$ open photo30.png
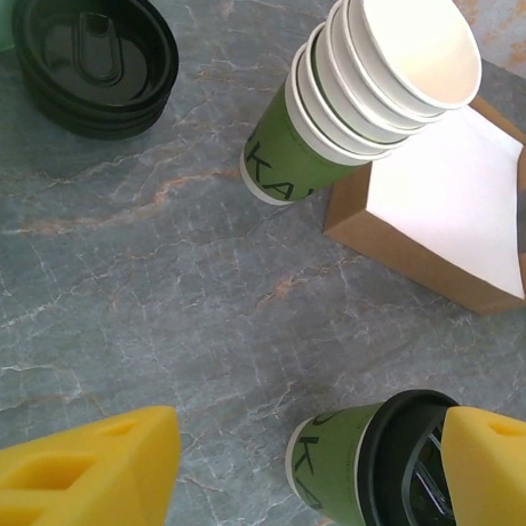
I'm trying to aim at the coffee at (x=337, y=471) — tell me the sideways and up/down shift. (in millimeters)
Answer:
15 mm right and 137 mm down
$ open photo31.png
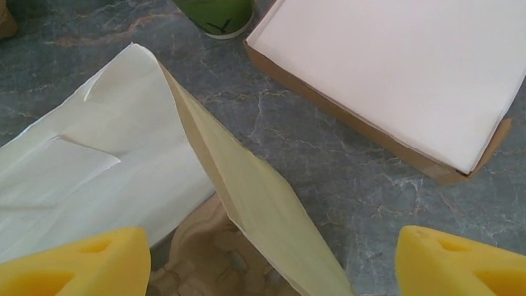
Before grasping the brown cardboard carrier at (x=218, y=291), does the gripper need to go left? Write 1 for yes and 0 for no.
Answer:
1
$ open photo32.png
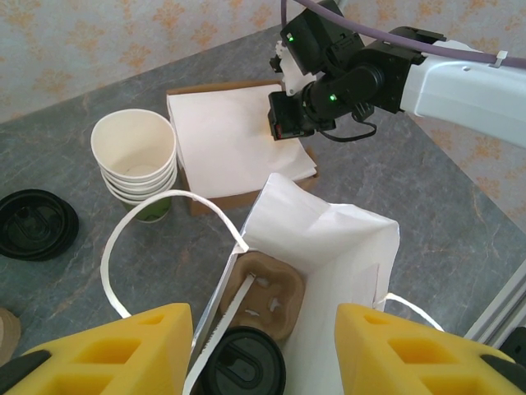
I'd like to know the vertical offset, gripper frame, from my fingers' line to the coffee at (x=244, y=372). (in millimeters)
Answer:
221 mm down
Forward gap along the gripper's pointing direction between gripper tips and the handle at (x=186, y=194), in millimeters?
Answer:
102 mm
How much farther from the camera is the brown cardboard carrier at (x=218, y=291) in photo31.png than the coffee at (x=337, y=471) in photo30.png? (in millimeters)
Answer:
56 mm
